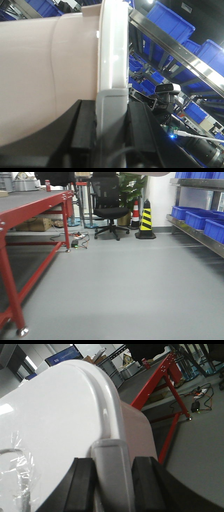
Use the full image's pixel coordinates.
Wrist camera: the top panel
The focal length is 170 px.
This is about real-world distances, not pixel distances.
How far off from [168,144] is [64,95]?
0.08m

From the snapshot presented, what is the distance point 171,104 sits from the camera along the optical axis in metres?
0.41

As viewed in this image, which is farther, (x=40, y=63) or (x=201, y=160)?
(x=201, y=160)

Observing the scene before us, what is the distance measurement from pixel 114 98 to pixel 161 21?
3.637 ft

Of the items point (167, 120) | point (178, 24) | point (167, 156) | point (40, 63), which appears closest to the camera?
point (167, 156)

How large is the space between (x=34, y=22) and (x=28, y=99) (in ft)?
0.22

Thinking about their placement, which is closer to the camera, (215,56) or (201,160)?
(201,160)

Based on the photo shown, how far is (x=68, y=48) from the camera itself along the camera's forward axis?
0.13 m

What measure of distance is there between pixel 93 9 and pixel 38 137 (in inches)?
3.96

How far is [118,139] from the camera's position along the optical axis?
100 mm

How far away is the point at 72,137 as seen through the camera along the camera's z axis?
0.261 feet

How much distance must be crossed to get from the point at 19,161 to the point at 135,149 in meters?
0.04

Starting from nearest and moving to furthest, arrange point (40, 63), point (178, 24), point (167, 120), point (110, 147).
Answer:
point (110, 147) < point (40, 63) < point (167, 120) < point (178, 24)

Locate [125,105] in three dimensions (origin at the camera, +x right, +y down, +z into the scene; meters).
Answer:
(0.010, 0.017, 0.099)

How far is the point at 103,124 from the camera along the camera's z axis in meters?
0.10

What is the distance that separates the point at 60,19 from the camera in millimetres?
139

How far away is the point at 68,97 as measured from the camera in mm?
130

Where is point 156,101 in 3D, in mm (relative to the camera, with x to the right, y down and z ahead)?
(119, 62, 420)

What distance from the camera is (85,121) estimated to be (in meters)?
0.09

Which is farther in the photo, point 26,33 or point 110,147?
point 26,33

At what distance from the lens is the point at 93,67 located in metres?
0.12

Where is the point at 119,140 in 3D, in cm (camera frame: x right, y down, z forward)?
(0.7, 3.7, 10.0)
